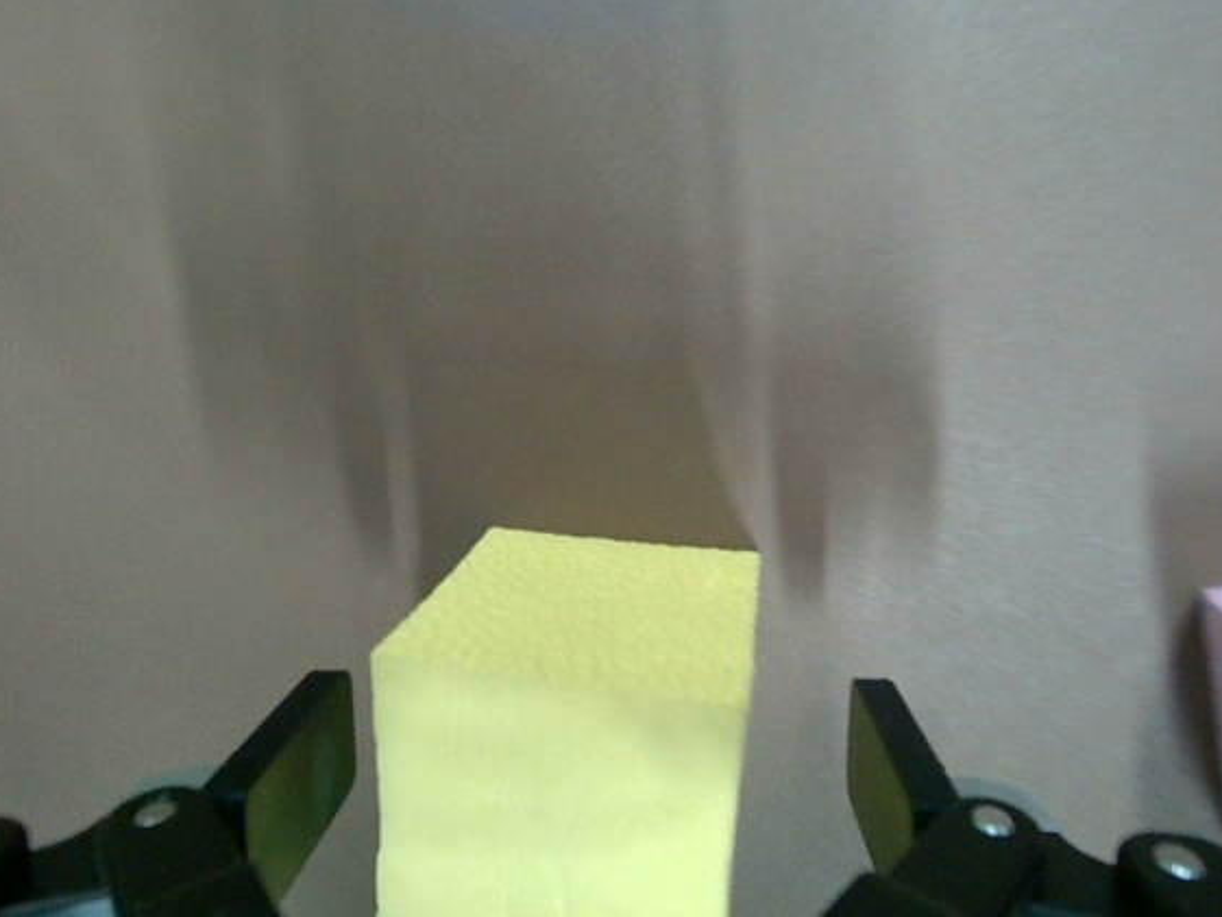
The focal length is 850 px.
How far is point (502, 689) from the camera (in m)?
0.125
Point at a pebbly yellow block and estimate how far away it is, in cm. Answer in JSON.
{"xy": [565, 693], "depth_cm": 12.4}
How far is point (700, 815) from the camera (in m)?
0.124
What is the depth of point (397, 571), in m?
0.192
